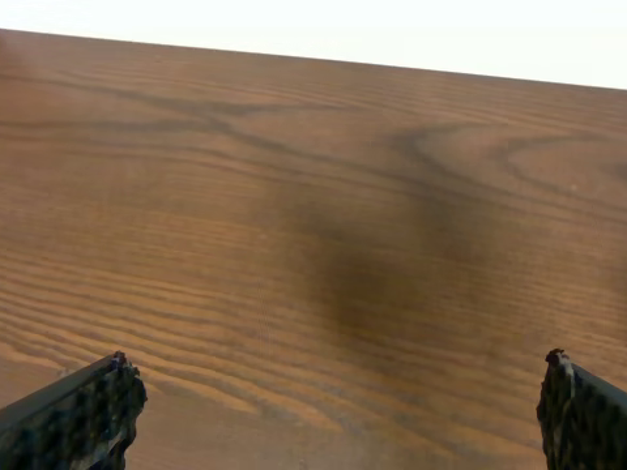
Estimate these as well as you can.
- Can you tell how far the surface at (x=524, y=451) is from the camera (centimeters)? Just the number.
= 26.4
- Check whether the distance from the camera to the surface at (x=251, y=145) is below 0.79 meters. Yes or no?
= Yes.
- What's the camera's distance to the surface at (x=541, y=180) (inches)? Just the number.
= 14.0
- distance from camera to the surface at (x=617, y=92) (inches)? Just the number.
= 15.3
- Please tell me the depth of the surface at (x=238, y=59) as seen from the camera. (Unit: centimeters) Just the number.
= 46.6
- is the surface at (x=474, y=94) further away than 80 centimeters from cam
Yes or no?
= No.
